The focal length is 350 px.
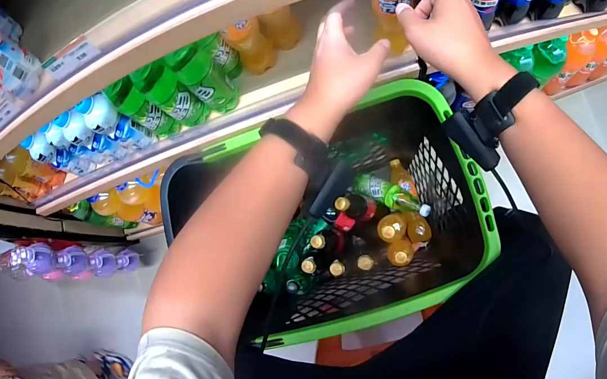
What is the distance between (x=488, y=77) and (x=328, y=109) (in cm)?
15.7

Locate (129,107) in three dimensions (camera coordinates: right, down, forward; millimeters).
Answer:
(-292, -120, 505)

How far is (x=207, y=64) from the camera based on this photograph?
19.21 inches

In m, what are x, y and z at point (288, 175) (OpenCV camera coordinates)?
(-0.014, -0.012, 0.315)

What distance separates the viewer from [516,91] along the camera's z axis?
0.238 m

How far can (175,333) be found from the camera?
24.4 cm

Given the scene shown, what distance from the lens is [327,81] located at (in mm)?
339

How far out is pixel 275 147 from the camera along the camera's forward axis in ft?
1.040

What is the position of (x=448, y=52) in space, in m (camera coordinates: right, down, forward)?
(0.131, -0.125, 0.279)

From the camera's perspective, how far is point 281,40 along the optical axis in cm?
57.3

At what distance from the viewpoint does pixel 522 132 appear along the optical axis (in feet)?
0.805

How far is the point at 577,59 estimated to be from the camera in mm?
623

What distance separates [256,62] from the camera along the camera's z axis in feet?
1.848

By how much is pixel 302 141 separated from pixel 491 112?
6.84 inches
